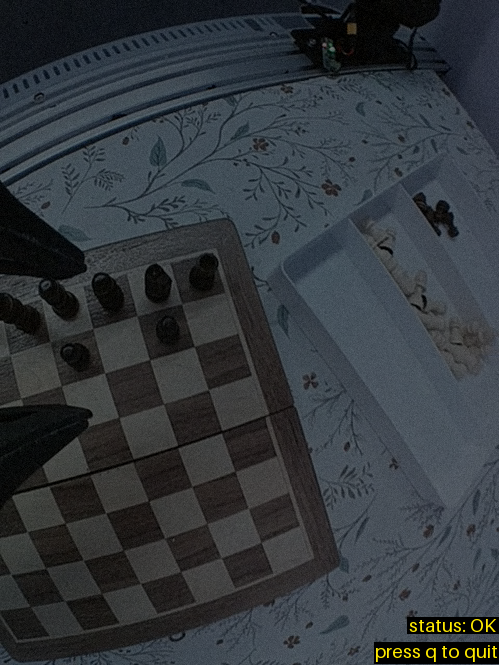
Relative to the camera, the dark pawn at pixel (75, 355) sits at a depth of 18.6 centimeters.
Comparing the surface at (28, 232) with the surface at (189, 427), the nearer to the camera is the surface at (28, 232).
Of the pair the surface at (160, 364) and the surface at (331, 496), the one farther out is the surface at (331, 496).
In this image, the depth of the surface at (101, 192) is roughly 25.0 centimeters.
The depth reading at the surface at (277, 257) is 28.1 centimeters.
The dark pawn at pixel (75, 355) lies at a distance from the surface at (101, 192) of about 14.1 centimeters.
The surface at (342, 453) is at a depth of 27.5 centimeters.
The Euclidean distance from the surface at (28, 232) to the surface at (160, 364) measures 16.5 centimeters.
